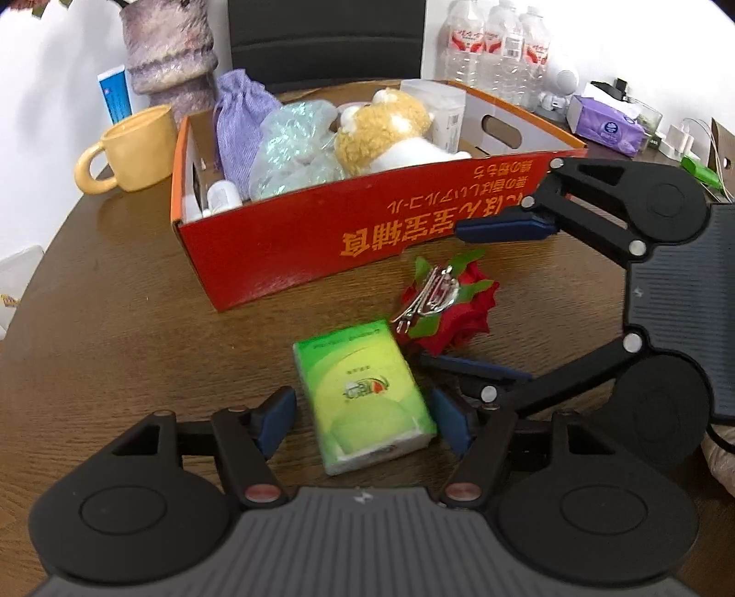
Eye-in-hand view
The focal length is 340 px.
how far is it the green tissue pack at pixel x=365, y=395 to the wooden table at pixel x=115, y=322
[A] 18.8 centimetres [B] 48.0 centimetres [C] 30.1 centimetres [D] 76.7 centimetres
A
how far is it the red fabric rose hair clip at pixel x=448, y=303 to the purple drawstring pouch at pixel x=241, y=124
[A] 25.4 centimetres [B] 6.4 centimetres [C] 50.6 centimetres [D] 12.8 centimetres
A
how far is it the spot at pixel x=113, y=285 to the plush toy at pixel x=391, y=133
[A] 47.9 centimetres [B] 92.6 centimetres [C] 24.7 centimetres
C
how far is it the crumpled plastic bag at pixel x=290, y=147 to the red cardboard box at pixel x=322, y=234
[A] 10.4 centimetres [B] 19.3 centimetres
A
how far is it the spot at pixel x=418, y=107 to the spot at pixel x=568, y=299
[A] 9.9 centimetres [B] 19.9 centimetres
B
